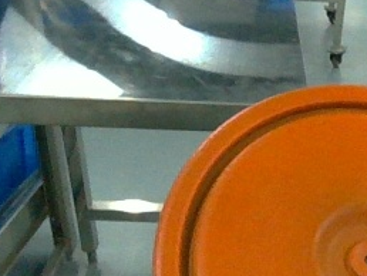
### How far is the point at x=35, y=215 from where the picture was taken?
around 1.46 m

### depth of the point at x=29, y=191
around 1.46 m

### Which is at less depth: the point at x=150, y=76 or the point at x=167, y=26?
the point at x=150, y=76

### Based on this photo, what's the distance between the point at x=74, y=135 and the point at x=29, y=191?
around 0.20 m

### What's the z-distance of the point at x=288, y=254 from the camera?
around 0.07 m

